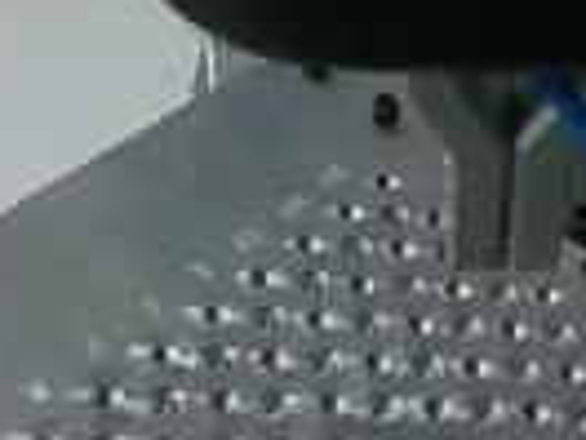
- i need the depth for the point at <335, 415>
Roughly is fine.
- Around 35 centimeters.
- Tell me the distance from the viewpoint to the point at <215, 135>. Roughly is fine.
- Approximately 41 centimeters.
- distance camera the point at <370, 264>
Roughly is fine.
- 38 centimeters from the camera.
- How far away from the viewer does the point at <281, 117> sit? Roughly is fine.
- Close to 42 centimeters.
